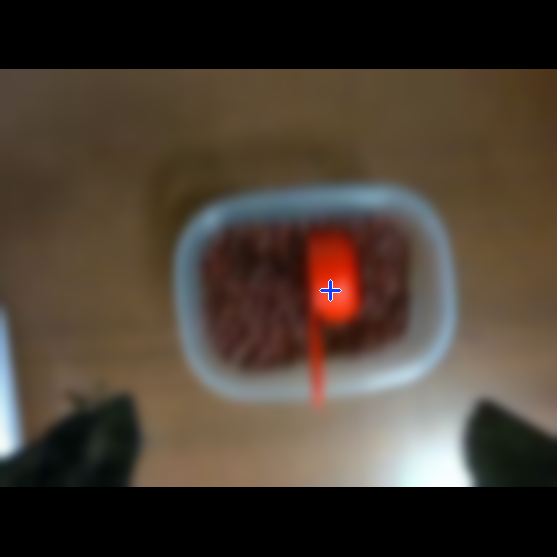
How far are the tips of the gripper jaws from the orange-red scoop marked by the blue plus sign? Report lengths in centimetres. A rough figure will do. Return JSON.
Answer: {"answer_cm": 14}
